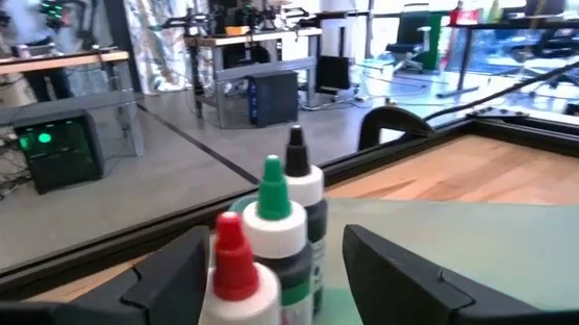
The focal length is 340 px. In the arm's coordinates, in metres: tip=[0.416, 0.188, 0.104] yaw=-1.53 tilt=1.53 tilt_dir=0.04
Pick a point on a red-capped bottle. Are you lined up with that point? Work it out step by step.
Red-capped bottle: pixel (233, 296)
Going straight down, the gripper lands at: (278, 267)
Error right in the picture ≈ -0.014 m
Error up in the picture ≈ -0.015 m
Picture right, in the arm's axes = (cos(yaw), sin(yaw)) = (cos(-1.53), sin(-1.53)) = (0.041, -0.999)
Picture up, in the arm's axes = (-sin(yaw), cos(yaw)) = (0.999, 0.041)
Move = error right × picture right + error up × picture up = -0.014 × (0.041, -0.999) + (-0.015) × (0.999, 0.041) = (-0.016, 0.013) m
Goal = tip + move = (0.416, 0.188) + (-0.016, 0.013) = (0.400, 0.201) m
Distance to move = √((-0.016)² + 0.013²) = 0.021 m
Lined up (within 0.02 m)? 0.021 ≥ 0.02, so no
